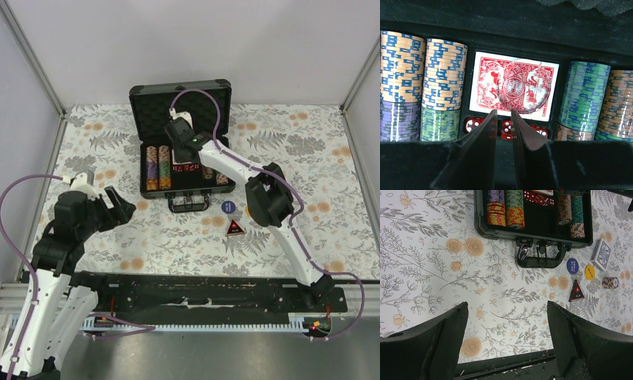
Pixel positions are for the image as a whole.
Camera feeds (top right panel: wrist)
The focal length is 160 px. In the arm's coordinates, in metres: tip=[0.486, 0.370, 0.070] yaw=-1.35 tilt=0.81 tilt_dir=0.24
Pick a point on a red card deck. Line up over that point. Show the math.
Red card deck: at (514, 85)
Going straight down, the gripper lands at: (504, 109)
Gap right in the image: about 0.012 m
Gap up in the image: about 0.027 m
Image right, in the arm's axes = (cos(yaw), sin(yaw)) = (cos(-1.35), sin(-1.35)) = (0.219, -0.976)
Image up, in the arm's axes = (-sin(yaw), cos(yaw)) = (0.976, 0.219)
Move = gap right * image right + gap up * image up = 0.012 * (0.219, -0.976) + 0.027 * (0.976, 0.219) = (0.029, -0.006) m
Target = tip + move = (0.486, 0.370) + (0.029, -0.006) = (0.515, 0.364) m
Distance to move = sqrt(0.029^2 + (-0.006)^2) = 0.030 m
Lined up to begin with (within 0.02 m)? 0.030 >= 0.02, so no
